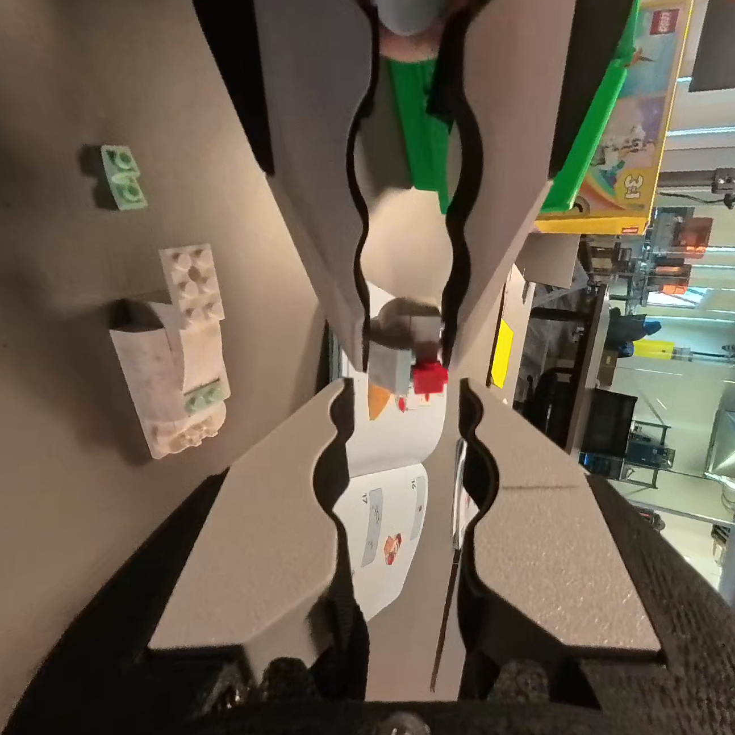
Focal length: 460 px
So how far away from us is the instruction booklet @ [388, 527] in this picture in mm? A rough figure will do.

334 mm

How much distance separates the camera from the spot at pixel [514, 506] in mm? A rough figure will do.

82 mm

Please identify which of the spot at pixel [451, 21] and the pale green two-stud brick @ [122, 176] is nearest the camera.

the spot at pixel [451, 21]

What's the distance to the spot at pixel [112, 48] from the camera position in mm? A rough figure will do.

154 mm

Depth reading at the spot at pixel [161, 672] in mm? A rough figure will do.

59 mm

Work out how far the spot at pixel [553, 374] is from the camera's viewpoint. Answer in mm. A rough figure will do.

2873 mm

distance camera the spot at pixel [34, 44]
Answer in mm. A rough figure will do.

137 mm

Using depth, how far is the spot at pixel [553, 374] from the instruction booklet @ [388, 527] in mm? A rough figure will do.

2813 mm

